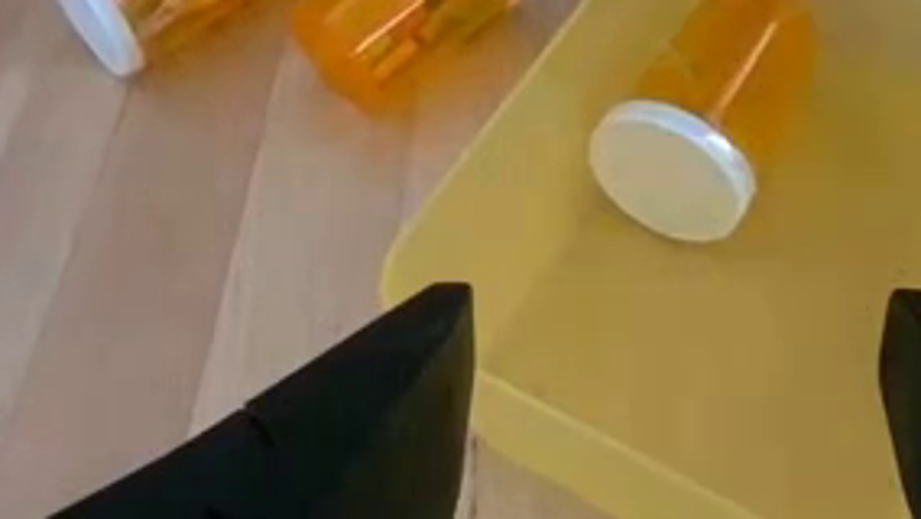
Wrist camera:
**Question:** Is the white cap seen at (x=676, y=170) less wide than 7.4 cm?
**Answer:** Yes.

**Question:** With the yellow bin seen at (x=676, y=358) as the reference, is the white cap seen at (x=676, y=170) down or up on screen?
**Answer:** Up.

